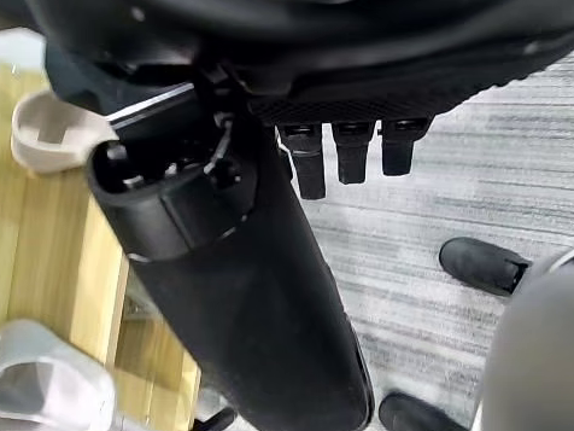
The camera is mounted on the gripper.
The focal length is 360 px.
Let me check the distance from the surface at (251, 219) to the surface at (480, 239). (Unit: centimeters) Approximately 55.8 cm.
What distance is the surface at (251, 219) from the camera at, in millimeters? Approximately 82 mm.
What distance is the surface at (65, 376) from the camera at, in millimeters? Approximately 443 mm.
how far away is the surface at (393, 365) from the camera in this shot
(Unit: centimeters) Approximately 60.0 cm.
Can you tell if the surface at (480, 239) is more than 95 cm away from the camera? Nope.
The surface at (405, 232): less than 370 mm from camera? Nope.
